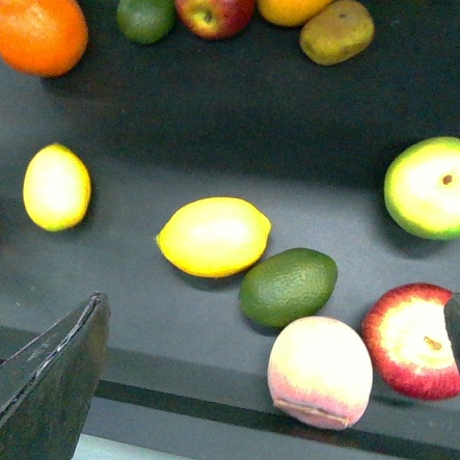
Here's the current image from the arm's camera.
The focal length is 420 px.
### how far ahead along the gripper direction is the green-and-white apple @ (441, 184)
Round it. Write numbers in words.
twenty centimetres

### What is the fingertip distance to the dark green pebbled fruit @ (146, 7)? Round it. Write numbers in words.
forty-one centimetres

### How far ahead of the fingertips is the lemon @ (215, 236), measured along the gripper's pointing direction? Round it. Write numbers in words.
nineteen centimetres

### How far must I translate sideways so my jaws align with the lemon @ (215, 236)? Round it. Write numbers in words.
three centimetres to the left

